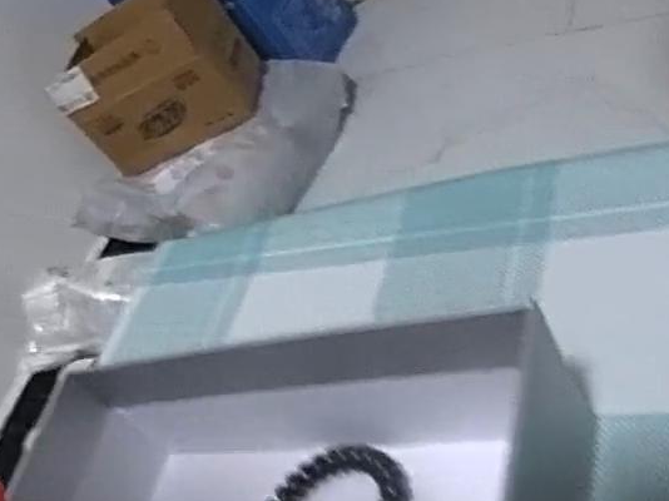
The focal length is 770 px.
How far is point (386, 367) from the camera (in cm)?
22.2
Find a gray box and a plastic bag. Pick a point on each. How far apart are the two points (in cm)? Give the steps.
Gray box: at (176, 451), depth ≈ 32.0 cm
Plastic bag: at (252, 173), depth ≈ 110.9 cm
Offset across the image ≈ 31.7 cm
Depth offset = 110.9 - 32.0 = 78.9 cm
Total distance = √(offset across the image² + depth offset²) = √(31.7² + 78.9²) = 85.0 cm
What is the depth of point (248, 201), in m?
1.101
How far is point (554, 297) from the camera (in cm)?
25.4
